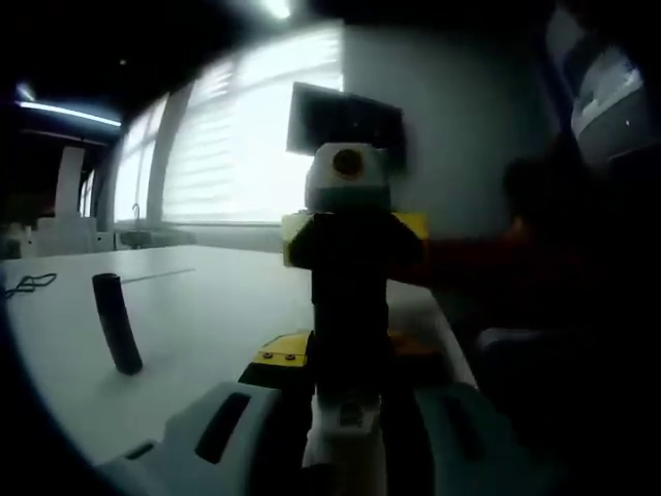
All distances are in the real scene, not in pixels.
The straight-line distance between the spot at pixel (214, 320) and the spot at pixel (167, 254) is 696 mm.
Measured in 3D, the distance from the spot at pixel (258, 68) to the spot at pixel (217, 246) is 1609 mm.
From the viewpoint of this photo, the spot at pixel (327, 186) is 189 mm away.
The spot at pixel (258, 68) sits 1410 mm from the camera.
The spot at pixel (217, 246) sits 1507 mm from the camera.
